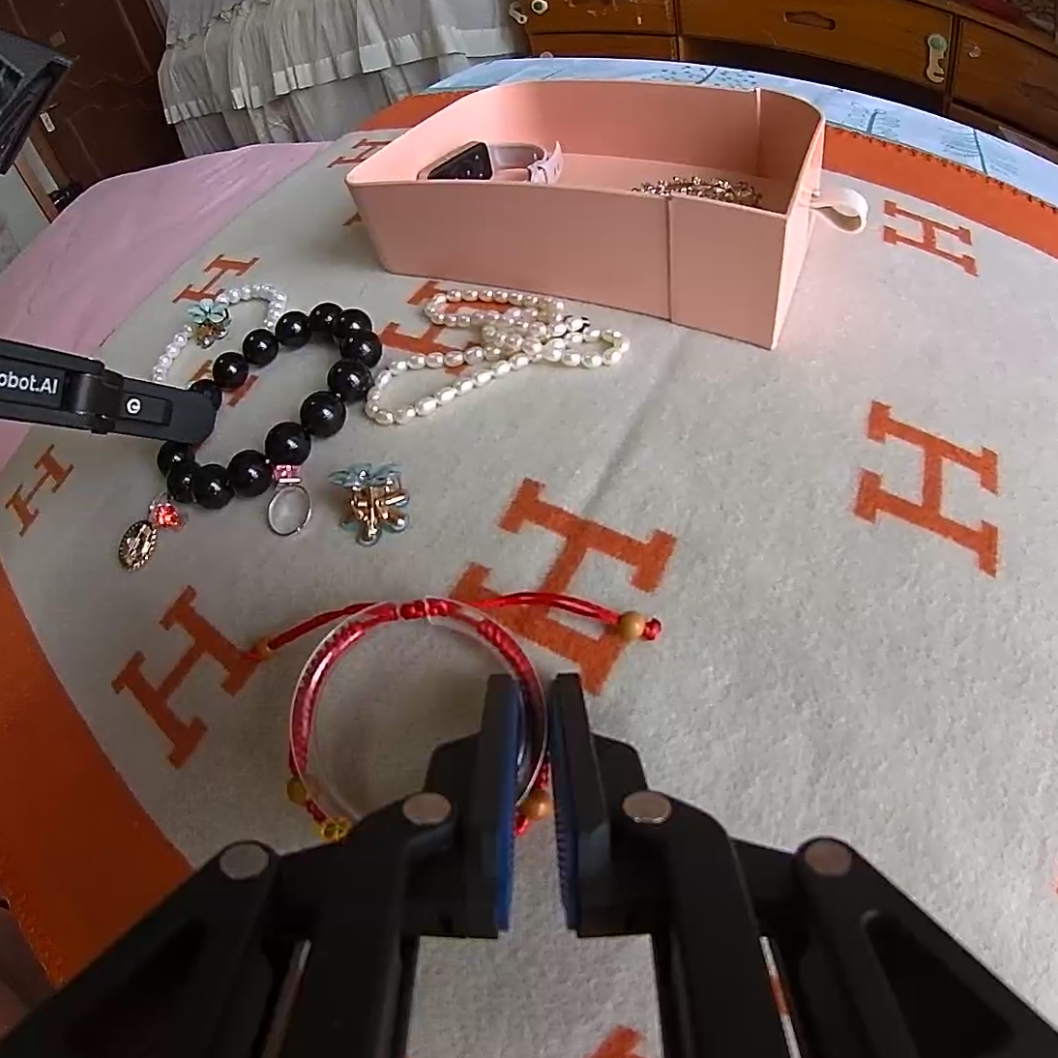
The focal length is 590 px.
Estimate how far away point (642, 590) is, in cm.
14.0
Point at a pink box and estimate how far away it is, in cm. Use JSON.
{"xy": [709, 266], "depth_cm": 15.9}
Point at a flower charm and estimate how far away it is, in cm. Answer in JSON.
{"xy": [375, 502], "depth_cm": 15.9}
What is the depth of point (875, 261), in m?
0.189
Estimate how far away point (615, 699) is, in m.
0.127
